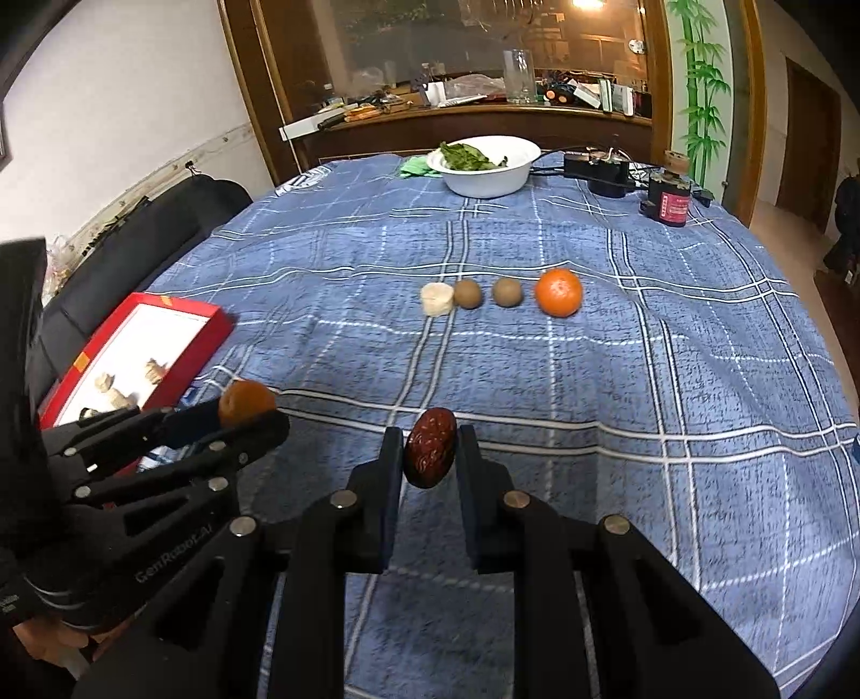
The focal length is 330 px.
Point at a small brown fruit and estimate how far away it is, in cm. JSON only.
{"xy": [428, 455], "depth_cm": 10.7}
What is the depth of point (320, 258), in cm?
32.4
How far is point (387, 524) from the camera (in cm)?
7.2
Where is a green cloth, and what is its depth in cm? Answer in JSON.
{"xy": [416, 166], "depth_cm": 47.4}
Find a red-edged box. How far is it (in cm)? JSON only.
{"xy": [174, 333], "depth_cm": 28.8}
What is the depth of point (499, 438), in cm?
16.1
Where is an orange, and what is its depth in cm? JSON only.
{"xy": [559, 287], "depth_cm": 19.9}
